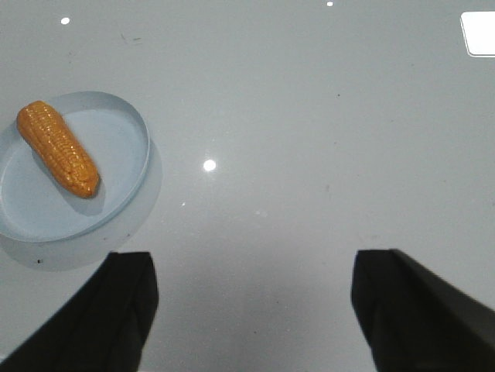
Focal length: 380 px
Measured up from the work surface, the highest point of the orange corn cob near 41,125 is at 4.6 centimeters.
